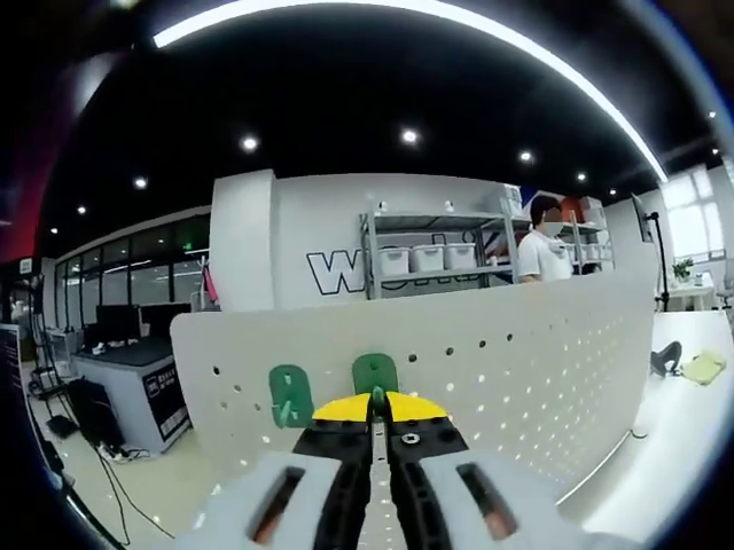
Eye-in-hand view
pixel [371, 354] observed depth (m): 0.134
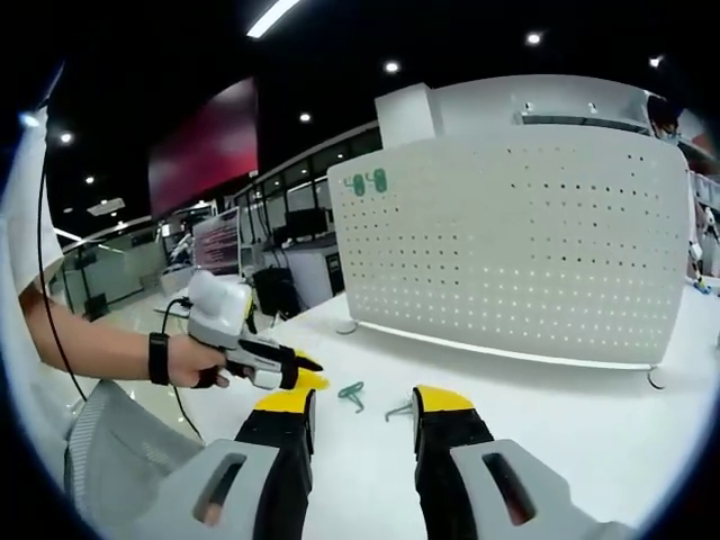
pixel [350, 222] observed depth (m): 0.492
